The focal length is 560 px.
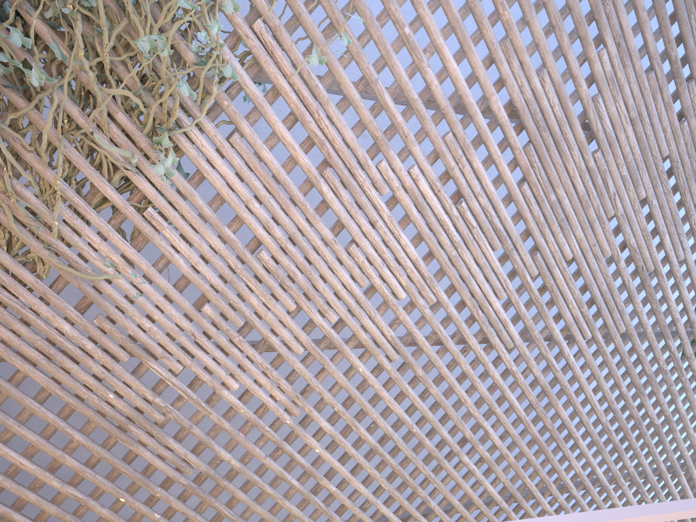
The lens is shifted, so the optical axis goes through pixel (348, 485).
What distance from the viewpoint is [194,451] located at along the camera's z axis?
193 cm

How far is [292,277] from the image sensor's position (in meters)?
1.78

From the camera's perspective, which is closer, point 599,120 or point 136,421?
point 136,421

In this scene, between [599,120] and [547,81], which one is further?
[599,120]

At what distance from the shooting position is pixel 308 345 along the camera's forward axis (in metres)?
1.89

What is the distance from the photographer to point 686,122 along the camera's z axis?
2175mm

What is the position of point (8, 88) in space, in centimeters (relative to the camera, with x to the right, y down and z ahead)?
(-79, -93, 130)

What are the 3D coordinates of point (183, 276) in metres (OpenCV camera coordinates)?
(-0.50, -0.63, 1.70)

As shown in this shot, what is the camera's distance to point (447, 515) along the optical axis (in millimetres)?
2560

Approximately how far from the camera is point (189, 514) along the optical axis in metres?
1.95

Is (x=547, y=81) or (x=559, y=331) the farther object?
(x=559, y=331)

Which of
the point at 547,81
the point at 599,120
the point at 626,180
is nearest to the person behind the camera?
the point at 547,81

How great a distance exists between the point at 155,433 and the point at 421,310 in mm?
1021

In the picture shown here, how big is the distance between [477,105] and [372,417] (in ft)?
3.59

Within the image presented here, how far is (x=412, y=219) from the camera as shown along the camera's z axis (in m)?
1.87

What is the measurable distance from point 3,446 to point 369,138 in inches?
94.2

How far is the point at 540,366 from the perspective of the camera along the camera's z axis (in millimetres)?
3807

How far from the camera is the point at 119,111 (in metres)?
1.42

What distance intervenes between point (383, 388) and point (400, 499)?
1.61 ft

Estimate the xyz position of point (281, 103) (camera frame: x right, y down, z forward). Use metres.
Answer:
(-0.32, -1.86, 2.72)

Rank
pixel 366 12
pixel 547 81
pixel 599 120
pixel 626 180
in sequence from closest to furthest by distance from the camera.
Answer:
pixel 366 12 < pixel 547 81 < pixel 599 120 < pixel 626 180

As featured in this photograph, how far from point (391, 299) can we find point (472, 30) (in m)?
1.96

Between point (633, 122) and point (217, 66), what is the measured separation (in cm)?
156
